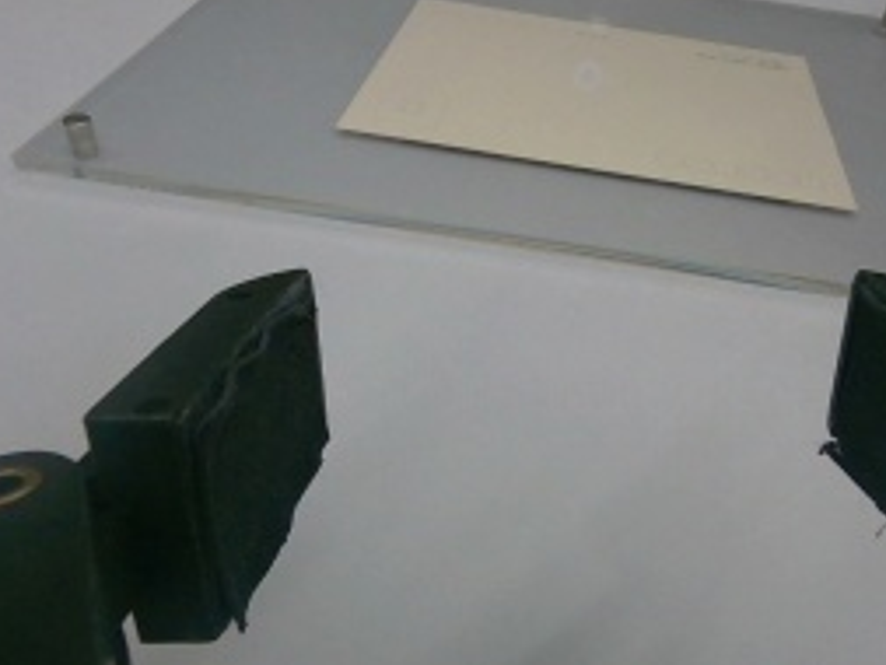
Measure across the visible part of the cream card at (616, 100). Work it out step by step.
Actual size ≈ 18.7 cm
Endpoints: (379, 62), (832, 135)
Apparent size = √((832 − 379)² + (135 − 62)²) = 459 px
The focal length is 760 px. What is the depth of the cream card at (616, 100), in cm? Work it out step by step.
Distance from the camera = focal length × actual size ÷ apparent size = 760 × 18.7 ÷ 459 = 31.0 cm
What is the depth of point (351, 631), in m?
0.138
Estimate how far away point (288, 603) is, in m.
0.141
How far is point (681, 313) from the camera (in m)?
0.215
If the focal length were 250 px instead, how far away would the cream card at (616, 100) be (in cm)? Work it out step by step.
Distance from the camera = focal length × actual size ÷ apparent size = 250 × 18.7 ÷ 459 = 10.2 cm
